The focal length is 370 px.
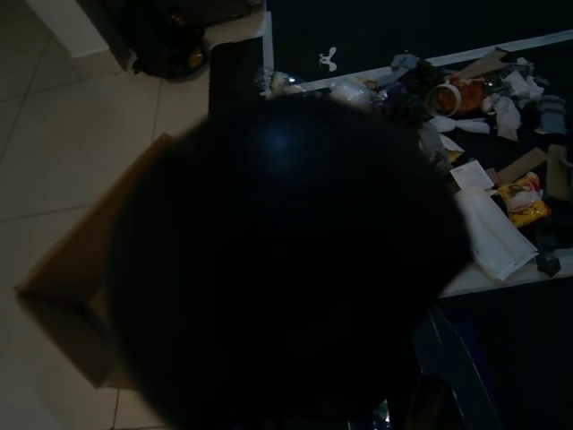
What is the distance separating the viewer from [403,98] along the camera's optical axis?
0.91 m

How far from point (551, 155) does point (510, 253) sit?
0.898 ft

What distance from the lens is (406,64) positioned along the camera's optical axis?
1.01 meters

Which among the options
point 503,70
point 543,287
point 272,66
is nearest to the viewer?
point 543,287

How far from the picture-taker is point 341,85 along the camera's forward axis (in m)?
1.00

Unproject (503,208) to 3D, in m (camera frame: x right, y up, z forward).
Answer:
(0.480, 0.016, 0.808)

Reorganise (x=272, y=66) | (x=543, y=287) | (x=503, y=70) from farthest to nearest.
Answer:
1. (x=272, y=66)
2. (x=503, y=70)
3. (x=543, y=287)

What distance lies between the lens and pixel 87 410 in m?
0.82

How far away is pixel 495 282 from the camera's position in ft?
2.48

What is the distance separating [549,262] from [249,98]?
89.1 cm

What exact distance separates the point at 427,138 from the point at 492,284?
36.3 cm

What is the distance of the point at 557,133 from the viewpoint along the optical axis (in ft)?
2.82

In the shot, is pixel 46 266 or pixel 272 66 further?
pixel 272 66

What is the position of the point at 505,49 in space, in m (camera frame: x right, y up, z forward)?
(0.607, 0.465, 1.009)

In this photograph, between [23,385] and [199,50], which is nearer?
[23,385]

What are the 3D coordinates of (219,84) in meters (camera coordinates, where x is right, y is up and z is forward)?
(-0.227, 0.430, 1.190)

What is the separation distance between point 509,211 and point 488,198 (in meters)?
0.05

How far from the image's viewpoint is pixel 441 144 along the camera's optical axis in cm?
87.0

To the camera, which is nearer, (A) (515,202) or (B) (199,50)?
(A) (515,202)

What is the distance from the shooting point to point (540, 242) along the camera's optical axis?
751 millimetres

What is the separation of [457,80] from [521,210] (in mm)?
370

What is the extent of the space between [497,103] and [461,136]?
0.11 m

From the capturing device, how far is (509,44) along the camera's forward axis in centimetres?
101.6
